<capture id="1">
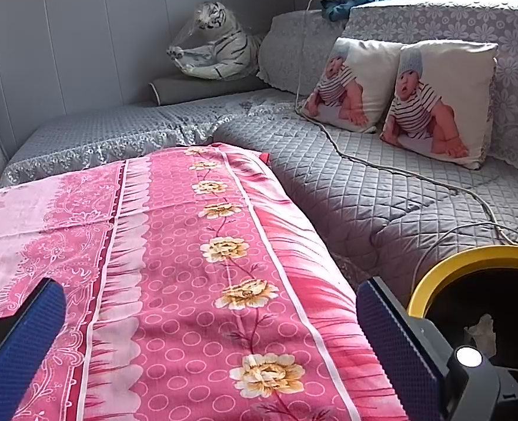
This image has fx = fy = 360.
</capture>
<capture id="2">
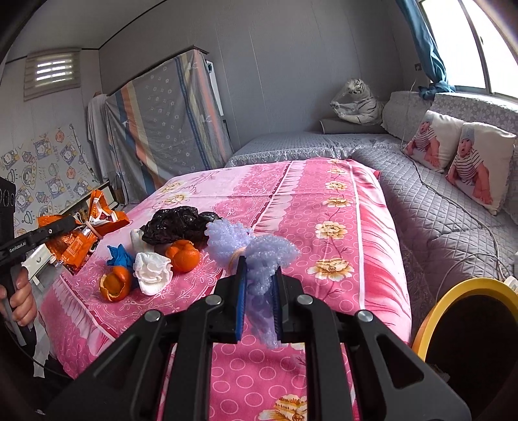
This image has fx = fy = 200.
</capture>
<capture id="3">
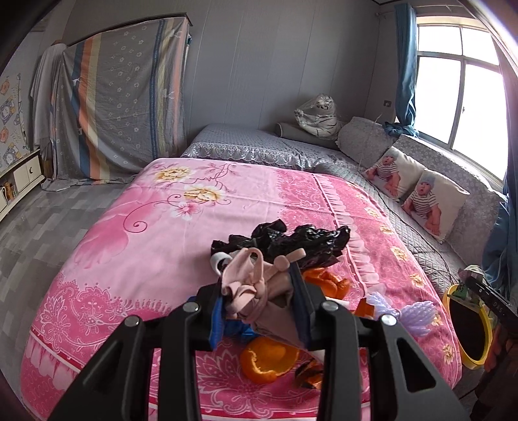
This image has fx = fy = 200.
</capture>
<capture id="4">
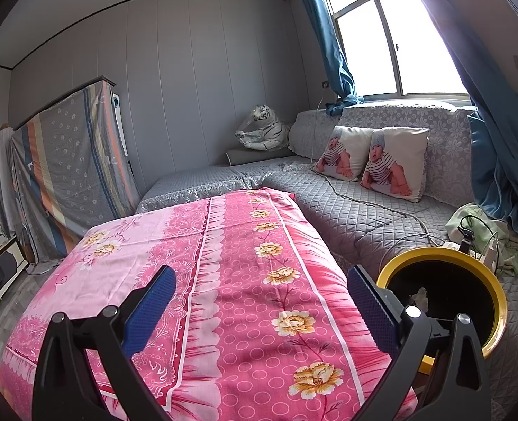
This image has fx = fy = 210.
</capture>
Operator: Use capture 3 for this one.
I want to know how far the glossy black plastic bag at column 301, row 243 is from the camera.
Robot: 0.7 ft
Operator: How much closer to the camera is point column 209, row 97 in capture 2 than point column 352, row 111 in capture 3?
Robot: 1.2 ft
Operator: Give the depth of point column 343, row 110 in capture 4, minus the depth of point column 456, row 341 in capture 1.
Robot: 3.8 ft
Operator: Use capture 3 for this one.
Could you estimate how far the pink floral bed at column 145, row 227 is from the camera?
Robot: 1.1 ft
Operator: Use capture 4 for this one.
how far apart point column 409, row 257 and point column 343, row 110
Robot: 5.1 ft
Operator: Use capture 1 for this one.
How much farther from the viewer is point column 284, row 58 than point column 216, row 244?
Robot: 5.2 ft
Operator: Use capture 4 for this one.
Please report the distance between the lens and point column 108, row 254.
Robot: 1.5 ft
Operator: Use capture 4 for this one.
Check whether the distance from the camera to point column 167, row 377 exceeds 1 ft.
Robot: no
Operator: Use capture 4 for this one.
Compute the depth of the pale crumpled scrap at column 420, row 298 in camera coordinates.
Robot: 1.0 ft
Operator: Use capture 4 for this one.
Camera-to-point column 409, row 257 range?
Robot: 1.1 ft
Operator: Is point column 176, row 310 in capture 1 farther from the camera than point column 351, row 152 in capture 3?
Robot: no
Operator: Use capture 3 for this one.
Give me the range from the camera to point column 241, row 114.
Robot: 6.7 ft
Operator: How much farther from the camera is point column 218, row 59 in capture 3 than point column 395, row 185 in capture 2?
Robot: 3.1 ft
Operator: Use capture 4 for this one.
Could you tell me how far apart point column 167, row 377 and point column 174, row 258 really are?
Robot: 0.9 ft
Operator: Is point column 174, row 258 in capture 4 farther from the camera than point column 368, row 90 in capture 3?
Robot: no
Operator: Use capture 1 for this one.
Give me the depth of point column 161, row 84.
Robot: 6.6 ft
